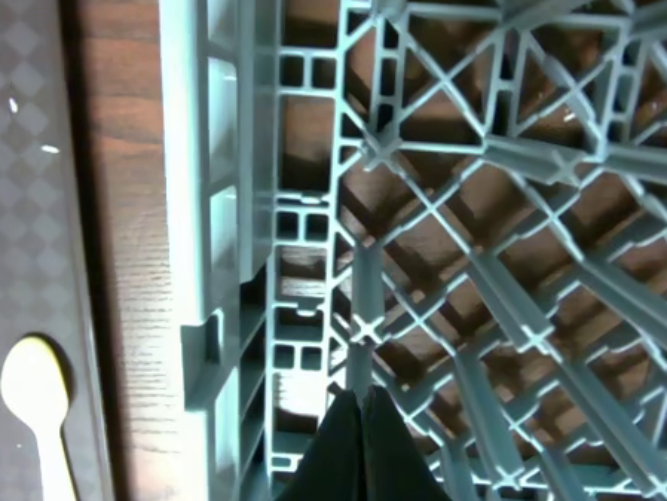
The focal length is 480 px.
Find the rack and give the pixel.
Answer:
(520, 286)

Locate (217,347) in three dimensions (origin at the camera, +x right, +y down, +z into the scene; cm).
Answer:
(-4.0, 3.3, 16.8)

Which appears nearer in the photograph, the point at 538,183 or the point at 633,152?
the point at 633,152

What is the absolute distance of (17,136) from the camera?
0.759 ft

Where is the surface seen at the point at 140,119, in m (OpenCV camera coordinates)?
(-0.089, -0.060, 0.226)

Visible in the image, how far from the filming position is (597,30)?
0.196m

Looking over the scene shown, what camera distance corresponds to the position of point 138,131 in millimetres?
228

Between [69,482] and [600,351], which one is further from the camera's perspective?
[69,482]

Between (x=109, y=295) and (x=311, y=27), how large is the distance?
166mm

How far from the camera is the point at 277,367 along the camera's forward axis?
243 millimetres

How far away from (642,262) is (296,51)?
189 mm

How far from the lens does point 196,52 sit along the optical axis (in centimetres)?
12.4

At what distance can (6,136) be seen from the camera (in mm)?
232

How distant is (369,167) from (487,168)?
56 millimetres

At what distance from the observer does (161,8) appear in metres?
0.119

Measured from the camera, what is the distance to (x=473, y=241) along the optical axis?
23.1 cm

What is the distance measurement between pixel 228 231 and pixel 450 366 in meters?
0.135

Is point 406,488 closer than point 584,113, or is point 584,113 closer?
point 406,488
